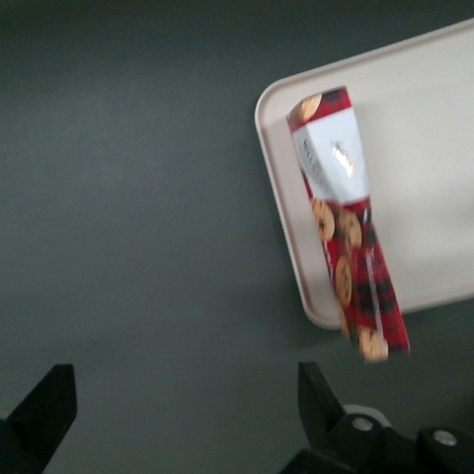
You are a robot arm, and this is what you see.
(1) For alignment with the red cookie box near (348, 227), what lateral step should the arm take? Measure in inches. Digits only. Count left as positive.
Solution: -5.1
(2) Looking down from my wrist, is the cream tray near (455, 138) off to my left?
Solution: no
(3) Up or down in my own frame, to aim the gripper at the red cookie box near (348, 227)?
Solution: up
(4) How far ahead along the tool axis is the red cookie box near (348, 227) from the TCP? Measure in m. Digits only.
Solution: 0.174
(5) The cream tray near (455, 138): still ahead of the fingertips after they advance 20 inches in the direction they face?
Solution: no
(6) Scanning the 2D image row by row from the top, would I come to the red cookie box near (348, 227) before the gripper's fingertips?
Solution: yes
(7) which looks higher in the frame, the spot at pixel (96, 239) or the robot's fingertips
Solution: the spot at pixel (96, 239)
